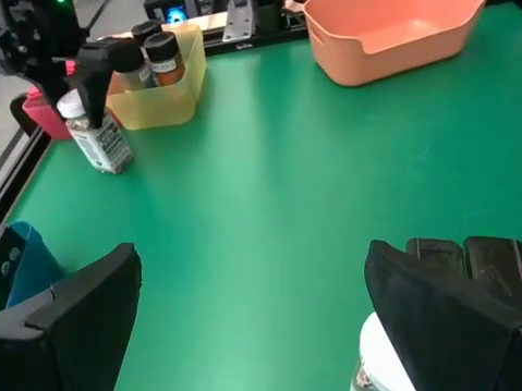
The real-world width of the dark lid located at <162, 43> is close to 4.1 cm.
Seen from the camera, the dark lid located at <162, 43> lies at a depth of 45.7 cm.
